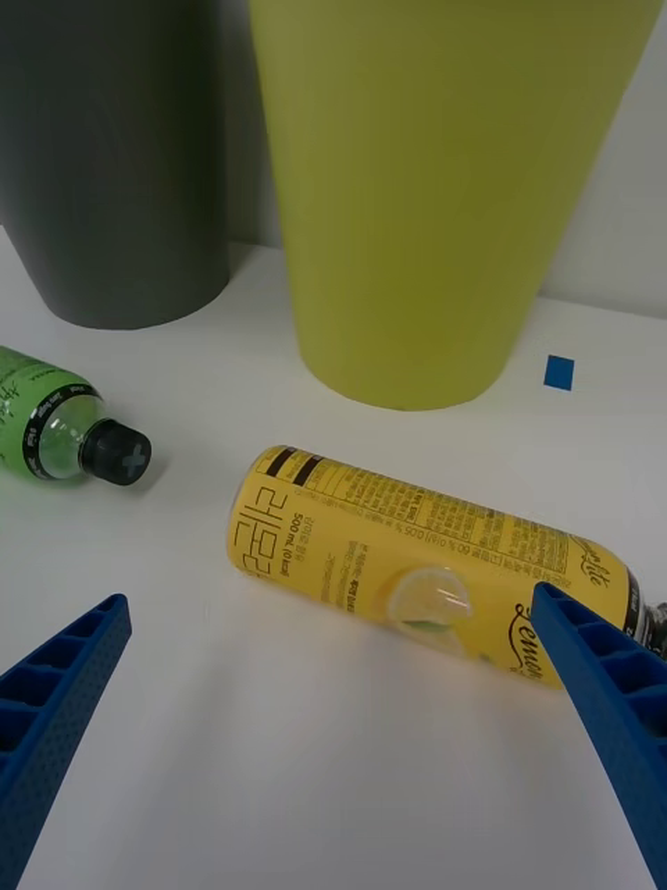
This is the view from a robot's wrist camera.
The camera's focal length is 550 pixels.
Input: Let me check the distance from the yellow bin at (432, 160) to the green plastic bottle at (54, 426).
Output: Approximately 222 mm
